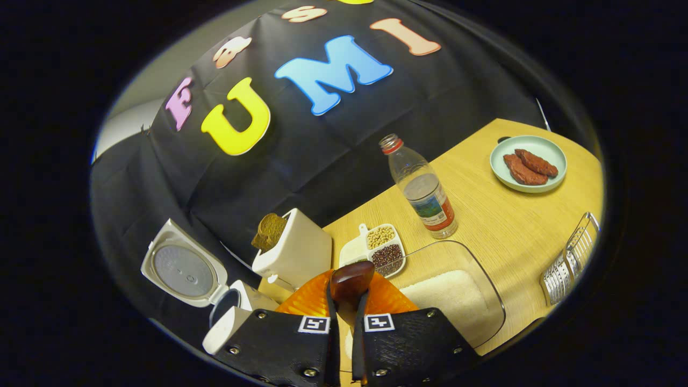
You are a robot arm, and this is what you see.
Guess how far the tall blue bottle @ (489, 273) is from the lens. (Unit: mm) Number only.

Not in the image

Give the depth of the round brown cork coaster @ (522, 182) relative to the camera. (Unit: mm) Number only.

Not in the image

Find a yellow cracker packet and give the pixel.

Can't see any yellow cracker packet

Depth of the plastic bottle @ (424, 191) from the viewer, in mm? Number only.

229

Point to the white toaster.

(295, 250)

